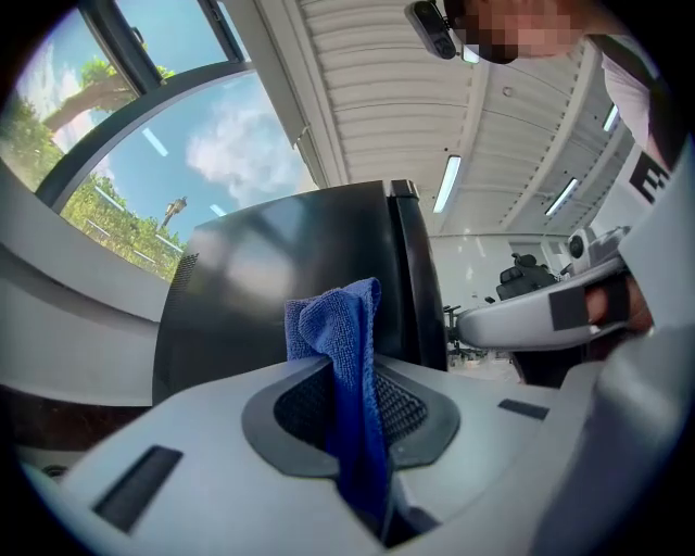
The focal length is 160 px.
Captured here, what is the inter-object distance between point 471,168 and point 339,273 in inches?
140.30

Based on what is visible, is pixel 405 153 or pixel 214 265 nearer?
pixel 214 265

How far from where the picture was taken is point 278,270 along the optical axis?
0.525ft

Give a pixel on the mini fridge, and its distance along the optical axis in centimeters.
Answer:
(272,261), 16.6 centimeters

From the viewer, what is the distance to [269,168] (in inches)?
45.26

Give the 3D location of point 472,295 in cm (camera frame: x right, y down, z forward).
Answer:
(277.3, 44.4, 306.4)

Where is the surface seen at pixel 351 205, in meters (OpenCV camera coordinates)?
(0.006, -0.077, 0.173)

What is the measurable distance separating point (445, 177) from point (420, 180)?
1.869 ft

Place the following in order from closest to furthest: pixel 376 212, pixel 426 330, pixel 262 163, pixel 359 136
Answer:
pixel 426 330
pixel 376 212
pixel 262 163
pixel 359 136

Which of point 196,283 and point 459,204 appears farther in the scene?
point 459,204

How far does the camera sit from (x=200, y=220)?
64.6cm

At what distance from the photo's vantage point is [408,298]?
12.7 centimetres

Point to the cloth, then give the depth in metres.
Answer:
[341,325], 0.094 metres

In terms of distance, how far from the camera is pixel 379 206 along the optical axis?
165 mm

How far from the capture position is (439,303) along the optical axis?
0.403 ft

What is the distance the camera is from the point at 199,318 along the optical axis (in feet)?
0.53

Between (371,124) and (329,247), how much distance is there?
267.0 centimetres

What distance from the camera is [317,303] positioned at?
0.10 metres

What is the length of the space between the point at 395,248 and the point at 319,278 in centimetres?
7.4
